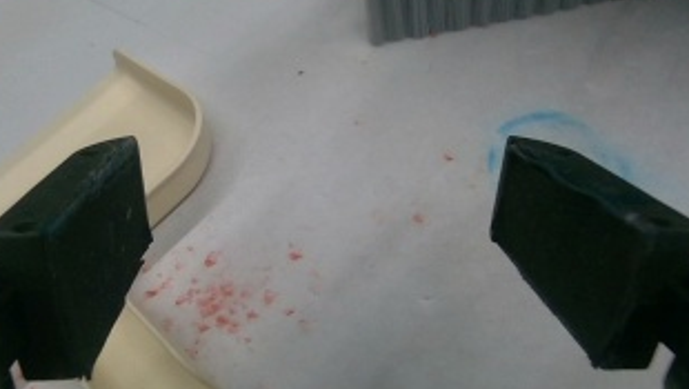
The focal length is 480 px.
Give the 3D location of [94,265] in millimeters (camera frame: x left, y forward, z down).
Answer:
(42, 77, 12)

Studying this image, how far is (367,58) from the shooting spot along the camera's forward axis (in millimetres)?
225

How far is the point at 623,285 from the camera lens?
76mm

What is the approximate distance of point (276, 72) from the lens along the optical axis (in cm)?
23.0

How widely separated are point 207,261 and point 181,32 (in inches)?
5.91

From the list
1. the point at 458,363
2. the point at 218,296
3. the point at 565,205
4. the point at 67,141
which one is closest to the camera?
the point at 565,205

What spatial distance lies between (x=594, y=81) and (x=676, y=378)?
6.03 inches

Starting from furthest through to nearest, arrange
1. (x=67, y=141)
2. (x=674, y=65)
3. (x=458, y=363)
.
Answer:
(x=67, y=141)
(x=674, y=65)
(x=458, y=363)

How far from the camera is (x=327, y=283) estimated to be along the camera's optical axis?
0.164 meters

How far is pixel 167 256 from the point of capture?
178 mm

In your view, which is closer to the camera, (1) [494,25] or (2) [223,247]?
(2) [223,247]

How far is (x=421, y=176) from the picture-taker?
18.4 centimetres

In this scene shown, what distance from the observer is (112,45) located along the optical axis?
265 millimetres

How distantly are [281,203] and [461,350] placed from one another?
83mm

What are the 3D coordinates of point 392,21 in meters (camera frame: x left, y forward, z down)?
(-0.021, 0.224, -0.080)

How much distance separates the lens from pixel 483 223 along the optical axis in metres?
0.170

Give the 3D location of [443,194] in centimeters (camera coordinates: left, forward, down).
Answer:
(-3.5, 17.8, 0.0)

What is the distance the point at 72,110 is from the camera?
23.1 centimetres

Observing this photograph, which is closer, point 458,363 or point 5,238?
point 5,238

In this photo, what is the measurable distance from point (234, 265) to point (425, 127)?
9.3 centimetres

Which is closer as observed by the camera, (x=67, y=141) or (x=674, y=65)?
(x=674, y=65)

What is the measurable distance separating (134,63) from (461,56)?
0.496 ft

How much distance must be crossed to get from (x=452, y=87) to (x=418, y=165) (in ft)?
0.140
